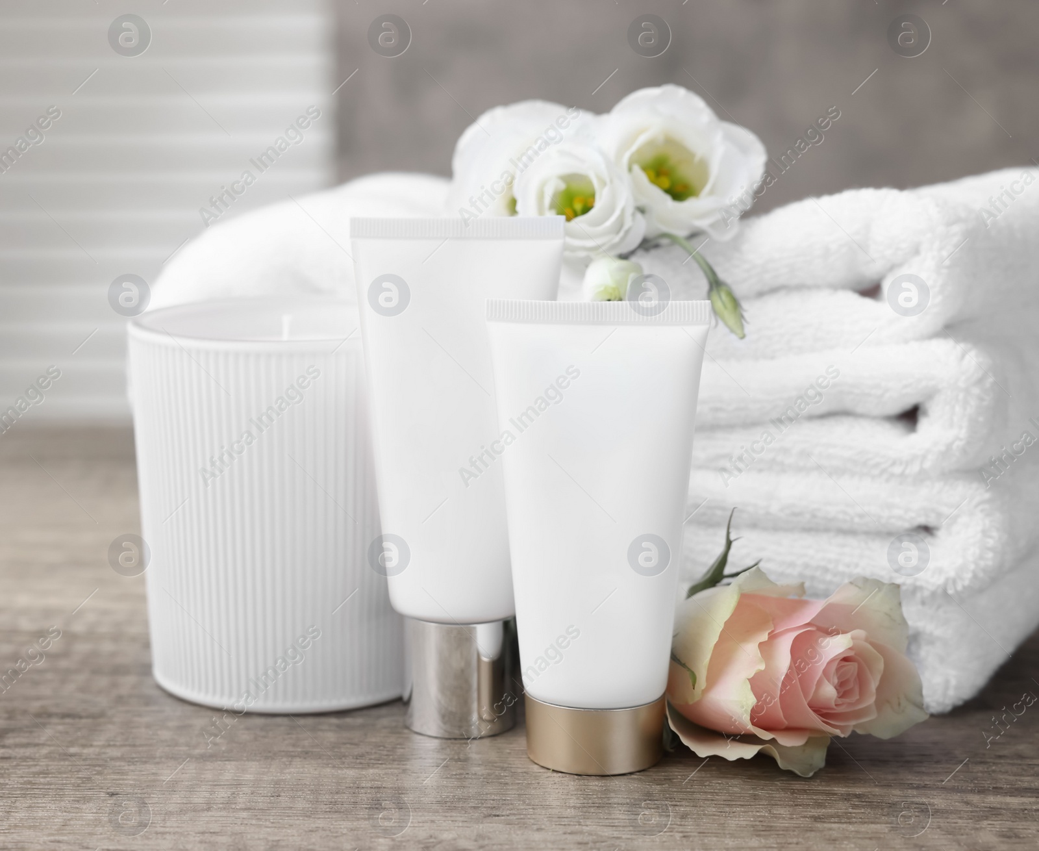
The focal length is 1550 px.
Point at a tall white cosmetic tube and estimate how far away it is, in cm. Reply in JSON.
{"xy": [446, 445], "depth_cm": 37.9}
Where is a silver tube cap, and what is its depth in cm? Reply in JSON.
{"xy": [460, 679], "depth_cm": 39.3}
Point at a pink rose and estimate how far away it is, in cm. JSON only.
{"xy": [789, 669], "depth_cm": 36.8}
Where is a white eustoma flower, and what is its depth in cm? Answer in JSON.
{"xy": [683, 161], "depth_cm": 41.3}
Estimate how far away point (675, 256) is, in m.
0.419
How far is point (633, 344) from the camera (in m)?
0.355
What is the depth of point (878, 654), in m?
0.373
